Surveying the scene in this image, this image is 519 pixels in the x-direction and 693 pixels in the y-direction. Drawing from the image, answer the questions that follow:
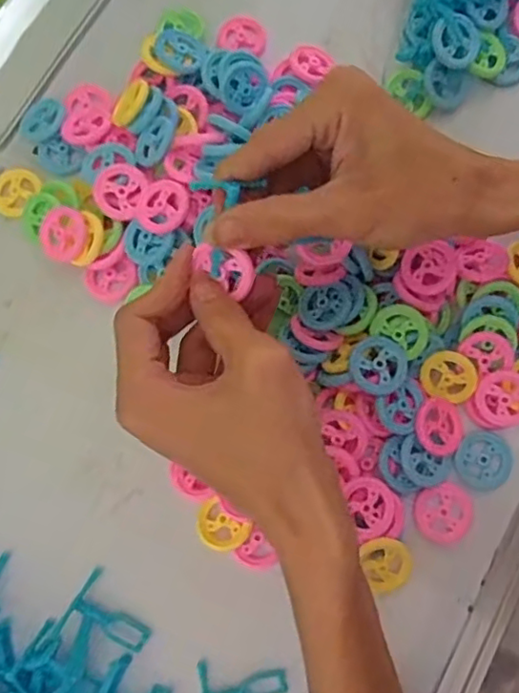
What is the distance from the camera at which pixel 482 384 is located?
30.9cm

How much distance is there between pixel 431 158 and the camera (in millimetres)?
243

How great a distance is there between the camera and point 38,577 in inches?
12.82

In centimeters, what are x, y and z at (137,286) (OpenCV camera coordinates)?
(-6.5, -3.3, 34.3)

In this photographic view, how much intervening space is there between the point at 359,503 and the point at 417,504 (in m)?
0.034

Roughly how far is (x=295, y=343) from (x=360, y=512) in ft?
0.301

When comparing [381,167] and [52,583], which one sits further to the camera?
[52,583]

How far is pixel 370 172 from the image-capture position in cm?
24.4

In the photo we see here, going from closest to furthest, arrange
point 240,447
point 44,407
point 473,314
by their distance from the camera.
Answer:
point 240,447 < point 473,314 < point 44,407

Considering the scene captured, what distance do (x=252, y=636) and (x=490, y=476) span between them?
0.145m

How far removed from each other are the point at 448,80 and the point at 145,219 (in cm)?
19.2

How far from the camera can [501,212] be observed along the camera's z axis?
0.250 m

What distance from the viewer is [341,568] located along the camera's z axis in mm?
229

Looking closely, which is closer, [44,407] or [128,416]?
[128,416]

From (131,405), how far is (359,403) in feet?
0.404

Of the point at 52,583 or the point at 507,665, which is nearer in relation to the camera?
the point at 52,583

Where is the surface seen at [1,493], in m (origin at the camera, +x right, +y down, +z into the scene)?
(-0.132, 0.076, 0.337)

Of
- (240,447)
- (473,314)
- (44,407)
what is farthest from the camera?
(44,407)

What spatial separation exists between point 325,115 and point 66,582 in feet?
0.843

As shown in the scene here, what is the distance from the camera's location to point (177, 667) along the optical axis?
0.310 meters

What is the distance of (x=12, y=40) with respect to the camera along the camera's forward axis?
40.4cm

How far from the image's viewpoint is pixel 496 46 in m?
0.347

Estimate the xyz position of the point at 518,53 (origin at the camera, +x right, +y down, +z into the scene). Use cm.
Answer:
(15.8, -17.8, 35.3)
